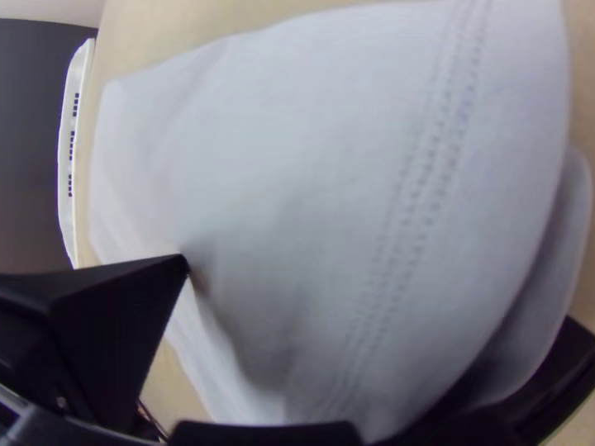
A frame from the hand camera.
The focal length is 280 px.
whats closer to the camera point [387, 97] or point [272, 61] point [387, 97]
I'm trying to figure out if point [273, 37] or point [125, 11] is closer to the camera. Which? point [273, 37]
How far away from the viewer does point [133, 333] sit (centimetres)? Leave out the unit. 7.1
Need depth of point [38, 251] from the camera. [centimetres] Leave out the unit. 99.0
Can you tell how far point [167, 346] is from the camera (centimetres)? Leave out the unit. 22.7
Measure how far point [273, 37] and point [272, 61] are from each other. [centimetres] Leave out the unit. 1.3
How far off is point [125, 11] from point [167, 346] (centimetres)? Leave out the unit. 38.0
